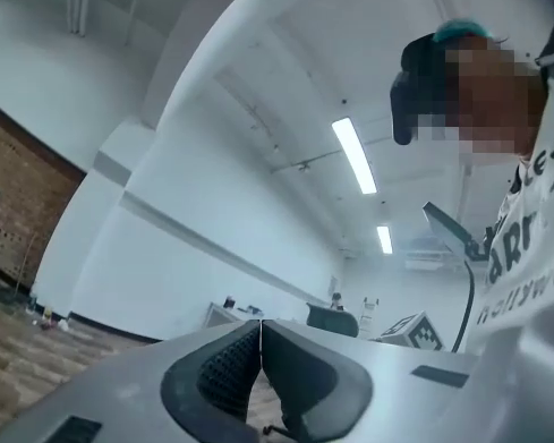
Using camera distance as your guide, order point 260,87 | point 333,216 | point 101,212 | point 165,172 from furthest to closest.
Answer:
point 333,216 → point 260,87 → point 165,172 → point 101,212

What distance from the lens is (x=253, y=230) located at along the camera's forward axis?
2.600m

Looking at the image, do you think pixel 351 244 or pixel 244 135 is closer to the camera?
pixel 244 135

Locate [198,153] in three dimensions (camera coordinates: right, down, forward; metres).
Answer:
(-0.983, -0.895, 2.013)

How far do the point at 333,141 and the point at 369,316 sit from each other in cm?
434.2

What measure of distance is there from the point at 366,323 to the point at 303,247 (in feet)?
9.380

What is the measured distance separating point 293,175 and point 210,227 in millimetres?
1724

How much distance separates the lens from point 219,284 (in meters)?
2.218

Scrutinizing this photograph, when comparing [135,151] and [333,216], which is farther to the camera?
[333,216]

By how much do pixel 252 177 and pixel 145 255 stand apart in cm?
186.7

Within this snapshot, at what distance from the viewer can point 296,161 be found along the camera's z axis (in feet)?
9.279

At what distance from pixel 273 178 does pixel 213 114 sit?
141.6cm

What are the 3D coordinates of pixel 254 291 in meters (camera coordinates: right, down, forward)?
(-0.362, 1.164, 2.672)

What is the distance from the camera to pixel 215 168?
2.192 m

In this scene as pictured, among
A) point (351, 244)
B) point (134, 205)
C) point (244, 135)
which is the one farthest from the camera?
point (351, 244)

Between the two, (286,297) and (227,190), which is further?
(286,297)

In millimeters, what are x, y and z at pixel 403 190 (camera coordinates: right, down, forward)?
(2267, -577, 2752)

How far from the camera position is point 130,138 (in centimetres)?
125.6

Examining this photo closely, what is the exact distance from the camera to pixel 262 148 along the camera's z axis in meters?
2.689

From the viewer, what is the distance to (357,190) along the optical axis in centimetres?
308.6

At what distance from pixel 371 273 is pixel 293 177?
12.296ft

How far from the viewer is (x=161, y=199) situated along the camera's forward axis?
1644mm

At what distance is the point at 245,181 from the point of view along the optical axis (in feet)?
8.373
